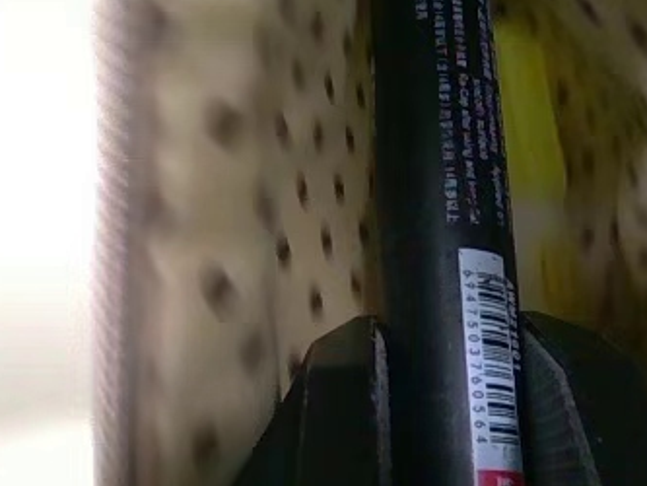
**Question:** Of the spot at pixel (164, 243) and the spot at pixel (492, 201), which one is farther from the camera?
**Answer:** The spot at pixel (492, 201)

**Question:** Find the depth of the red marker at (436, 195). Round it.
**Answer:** ~9 cm

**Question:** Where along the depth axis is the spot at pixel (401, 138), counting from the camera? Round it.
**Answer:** ~10 cm

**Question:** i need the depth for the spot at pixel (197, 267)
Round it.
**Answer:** ~8 cm

